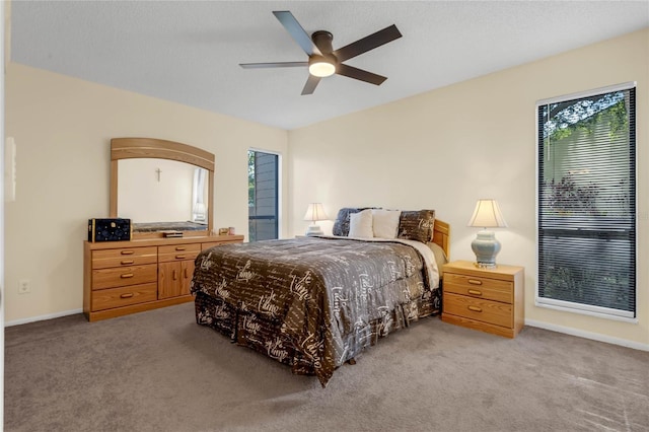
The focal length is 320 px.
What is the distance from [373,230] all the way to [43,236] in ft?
11.4

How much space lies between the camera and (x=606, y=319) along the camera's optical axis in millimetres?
2711

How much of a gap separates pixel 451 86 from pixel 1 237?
4018 millimetres

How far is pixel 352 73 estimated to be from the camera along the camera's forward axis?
2684 millimetres

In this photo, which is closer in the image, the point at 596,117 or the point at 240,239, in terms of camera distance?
the point at 596,117

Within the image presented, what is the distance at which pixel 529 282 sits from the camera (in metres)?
3.12

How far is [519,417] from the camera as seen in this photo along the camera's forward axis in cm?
172

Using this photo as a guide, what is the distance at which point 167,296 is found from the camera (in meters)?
3.68

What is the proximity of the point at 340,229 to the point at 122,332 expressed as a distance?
2.57 m

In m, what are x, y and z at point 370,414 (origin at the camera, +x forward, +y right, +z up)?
(1.75, 0.25, -1.08)

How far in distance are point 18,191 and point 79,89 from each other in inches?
47.6

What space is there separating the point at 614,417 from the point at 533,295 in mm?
1481

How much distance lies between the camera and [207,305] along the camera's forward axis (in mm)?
2986

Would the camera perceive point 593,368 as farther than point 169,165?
No

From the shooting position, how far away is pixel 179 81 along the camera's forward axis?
11.6 feet

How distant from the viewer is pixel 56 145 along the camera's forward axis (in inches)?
131

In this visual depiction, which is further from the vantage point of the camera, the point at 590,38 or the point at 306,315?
the point at 590,38

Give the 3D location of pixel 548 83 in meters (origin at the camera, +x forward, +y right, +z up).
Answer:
(3.03, 2.11, 1.25)

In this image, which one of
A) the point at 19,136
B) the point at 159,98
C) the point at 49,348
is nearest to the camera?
the point at 49,348

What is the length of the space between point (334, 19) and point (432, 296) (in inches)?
105

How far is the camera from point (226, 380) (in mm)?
2086

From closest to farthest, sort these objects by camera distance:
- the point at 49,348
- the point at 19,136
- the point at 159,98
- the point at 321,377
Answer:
the point at 321,377 → the point at 49,348 → the point at 19,136 → the point at 159,98

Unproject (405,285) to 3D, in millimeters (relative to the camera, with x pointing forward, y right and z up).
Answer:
(2877, 720, -620)
